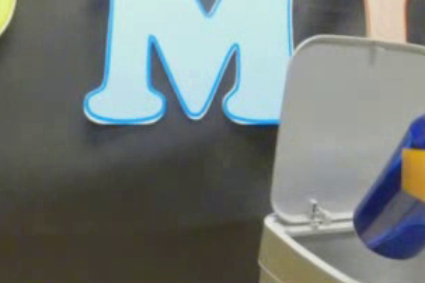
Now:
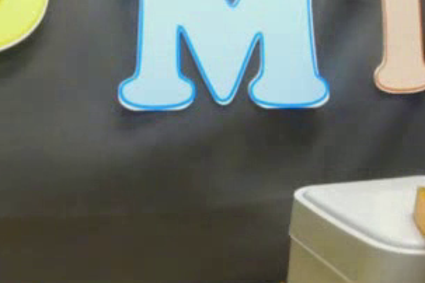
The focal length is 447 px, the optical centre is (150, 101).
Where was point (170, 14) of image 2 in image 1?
[142, 23]
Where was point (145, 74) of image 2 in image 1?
[113, 86]
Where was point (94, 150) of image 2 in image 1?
[58, 164]
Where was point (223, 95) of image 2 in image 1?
[195, 110]
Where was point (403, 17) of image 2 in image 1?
[387, 31]
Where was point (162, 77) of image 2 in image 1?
[130, 89]
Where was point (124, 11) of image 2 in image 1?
[93, 19]
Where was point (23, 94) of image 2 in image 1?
out of view
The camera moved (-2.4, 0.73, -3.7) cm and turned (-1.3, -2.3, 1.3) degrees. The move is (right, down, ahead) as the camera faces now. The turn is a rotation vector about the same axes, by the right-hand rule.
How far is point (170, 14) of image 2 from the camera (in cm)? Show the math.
Same point in image 1: (142, 23)
Lens distortion: too large to triangulate
Depth by eye ≈ 79.2 cm
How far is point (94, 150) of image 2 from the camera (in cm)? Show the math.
Same point in image 1: (58, 164)
Lens distortion: too large to triangulate
Depth by eye ≈ 75.8 cm
